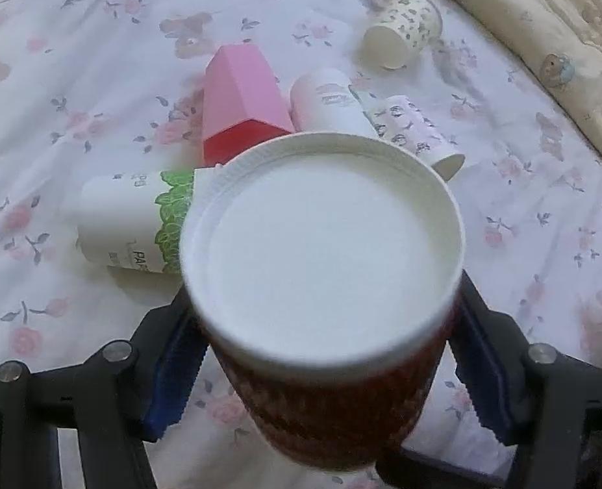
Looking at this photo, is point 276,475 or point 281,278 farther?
point 276,475

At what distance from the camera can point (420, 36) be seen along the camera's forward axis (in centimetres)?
35.6

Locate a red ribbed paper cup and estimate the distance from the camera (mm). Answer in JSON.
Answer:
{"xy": [327, 262], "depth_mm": 79}

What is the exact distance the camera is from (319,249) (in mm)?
80

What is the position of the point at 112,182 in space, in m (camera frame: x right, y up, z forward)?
(-0.109, 0.031, 0.210)

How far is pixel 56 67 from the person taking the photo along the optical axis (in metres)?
0.256

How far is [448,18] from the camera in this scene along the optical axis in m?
0.434

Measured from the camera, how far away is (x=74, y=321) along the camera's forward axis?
218 millimetres

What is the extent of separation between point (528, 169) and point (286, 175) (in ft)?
1.322

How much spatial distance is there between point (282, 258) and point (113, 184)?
16.9 centimetres

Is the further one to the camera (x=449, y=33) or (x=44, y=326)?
(x=449, y=33)

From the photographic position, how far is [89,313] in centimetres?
22.5

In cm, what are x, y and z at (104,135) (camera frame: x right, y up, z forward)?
(-14.9, 7.6, 26.8)

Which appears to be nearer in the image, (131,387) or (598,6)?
(131,387)

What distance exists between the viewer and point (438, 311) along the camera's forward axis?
73 millimetres

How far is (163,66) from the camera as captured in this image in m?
0.302

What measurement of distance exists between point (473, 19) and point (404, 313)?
54.4 centimetres

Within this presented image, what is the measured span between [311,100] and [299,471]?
0.848ft
